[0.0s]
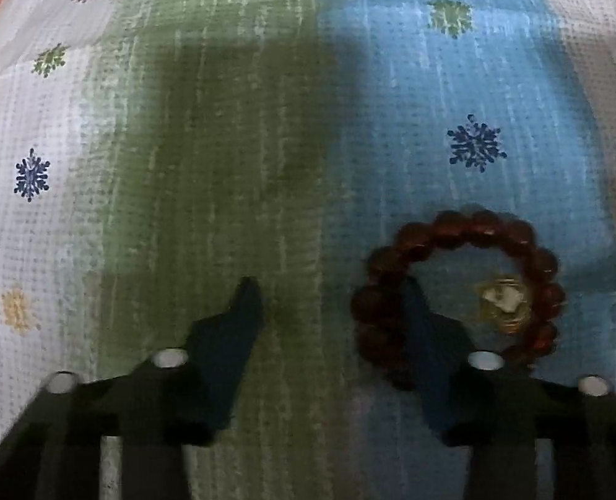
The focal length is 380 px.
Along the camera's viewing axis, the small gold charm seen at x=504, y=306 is 4.7 inches out.
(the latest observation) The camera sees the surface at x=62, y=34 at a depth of 5.7 inches.
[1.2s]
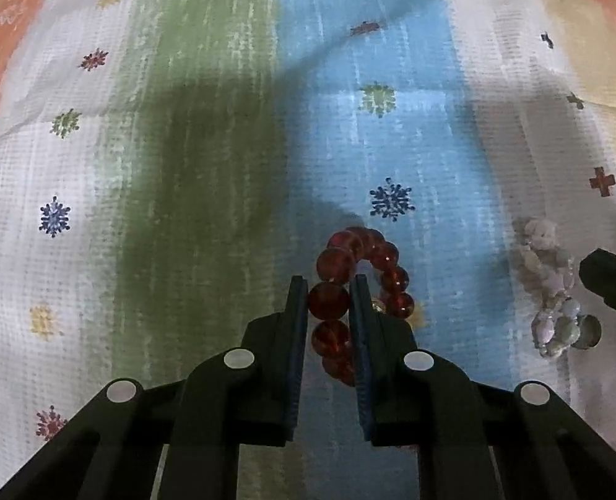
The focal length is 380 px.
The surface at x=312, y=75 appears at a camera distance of 7.9 inches.
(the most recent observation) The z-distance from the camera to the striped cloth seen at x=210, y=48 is 8.2 inches.
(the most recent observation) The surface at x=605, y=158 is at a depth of 7.4 inches.
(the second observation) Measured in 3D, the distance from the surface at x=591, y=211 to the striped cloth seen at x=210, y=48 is 10.1 inches.
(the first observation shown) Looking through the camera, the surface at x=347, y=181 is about 5.0 inches away.
